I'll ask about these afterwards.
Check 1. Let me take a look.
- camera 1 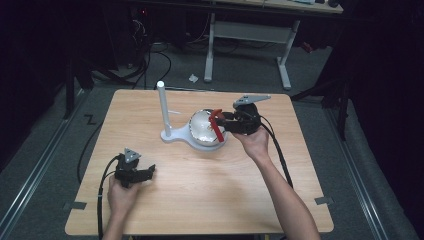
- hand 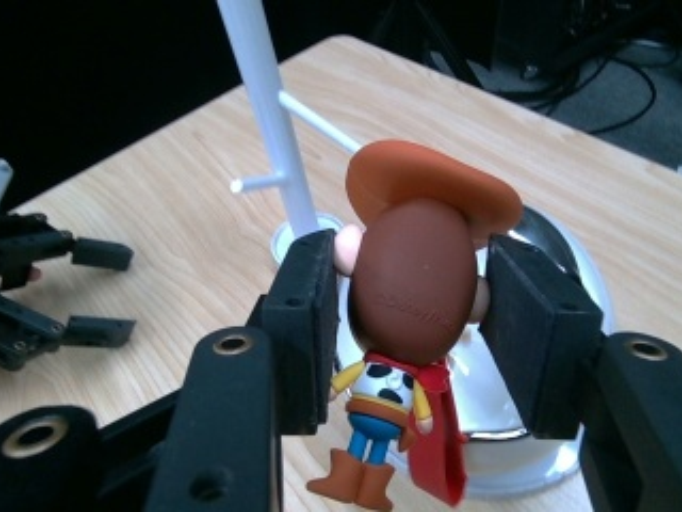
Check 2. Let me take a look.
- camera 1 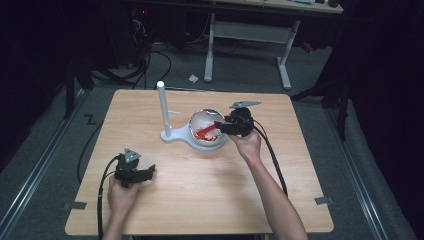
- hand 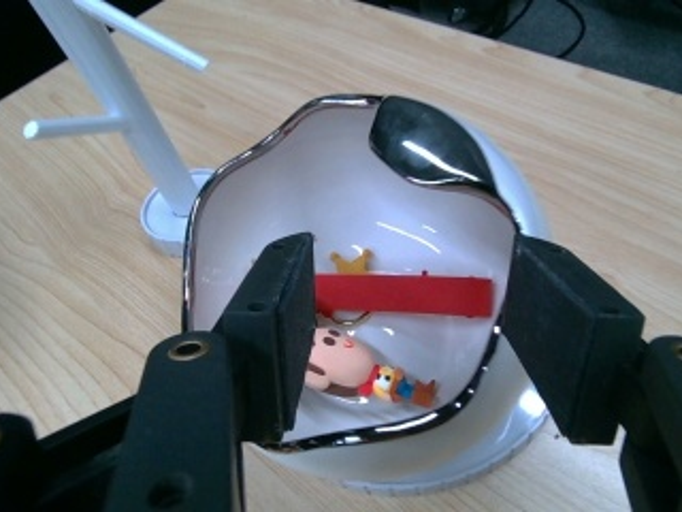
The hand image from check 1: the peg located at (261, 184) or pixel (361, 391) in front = pixel (361, 391)
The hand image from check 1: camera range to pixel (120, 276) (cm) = 38.5
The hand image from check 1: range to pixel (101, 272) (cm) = 39.1
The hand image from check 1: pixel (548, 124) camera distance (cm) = 41.2
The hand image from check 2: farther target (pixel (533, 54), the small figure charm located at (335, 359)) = pixel (533, 54)
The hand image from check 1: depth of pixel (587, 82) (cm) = 143.5
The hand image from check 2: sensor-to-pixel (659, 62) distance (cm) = 120.7
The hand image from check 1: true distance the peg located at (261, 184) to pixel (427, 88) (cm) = 28.3
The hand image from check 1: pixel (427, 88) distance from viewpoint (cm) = 48.1
